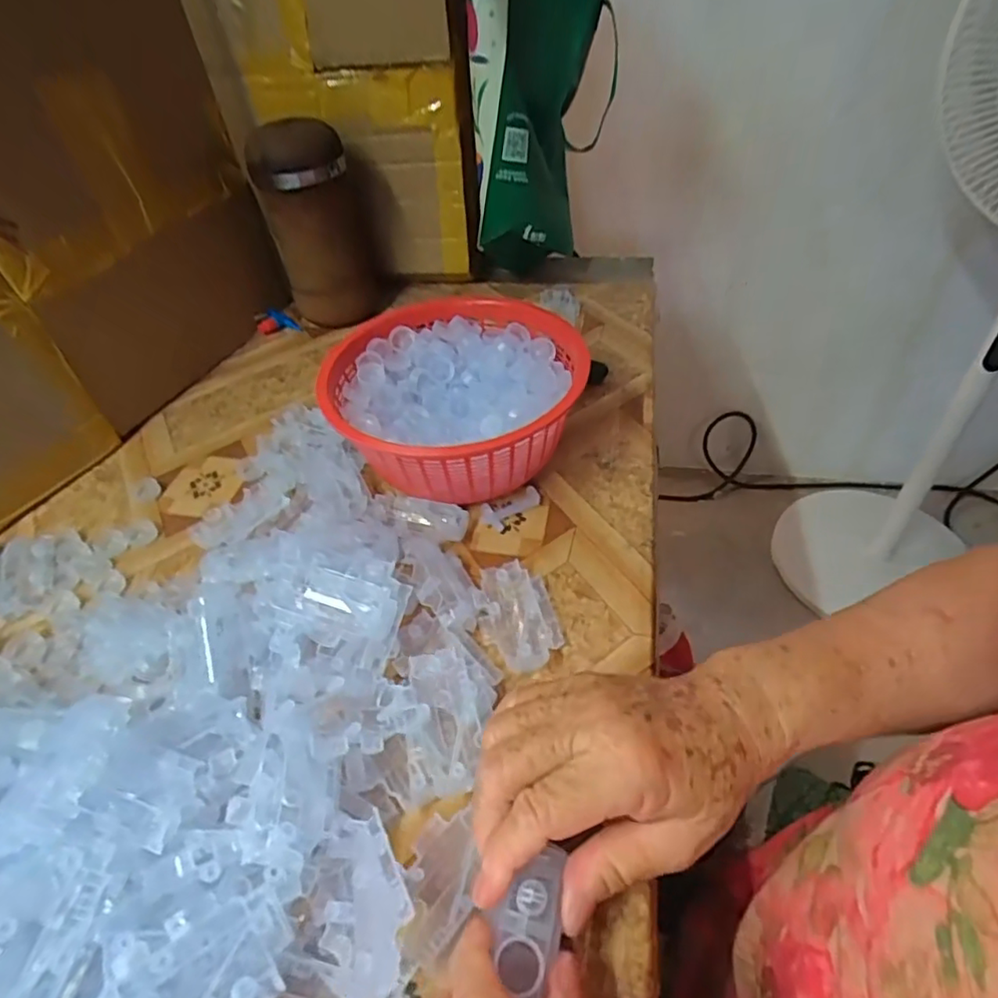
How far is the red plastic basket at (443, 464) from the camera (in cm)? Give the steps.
Edge pixels: (315, 383), (587, 383)
Actual size ≈ 20.3 cm
Size in pixels = 587 - 315 = 272 px
Focal length ≈ 610 px
Distance = focal length × actual size / size in pixels = 610 × 20.3 / 272 = 45.5 cm
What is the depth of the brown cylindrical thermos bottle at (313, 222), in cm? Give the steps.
Edge pixels: (282, 119), (347, 326)
Actual size ≈ 22.1 cm
Size in pixels = √((347 - 282)² + (326 - 119)²) = 217 px
Distance = focal length × actual size / size in pixels = 610 × 22.1 / 217 = 62.1 cm
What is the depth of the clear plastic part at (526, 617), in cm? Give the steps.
Edge pixels: (494, 567), (537, 671)
Actual size ≈ 6.7 cm
Size in pixels = √((537 - 494)² + (671 - 567)²) = 113 px
Distance = focal length × actual size / size in pixels = 610 × 6.7 / 113 = 36.2 cm
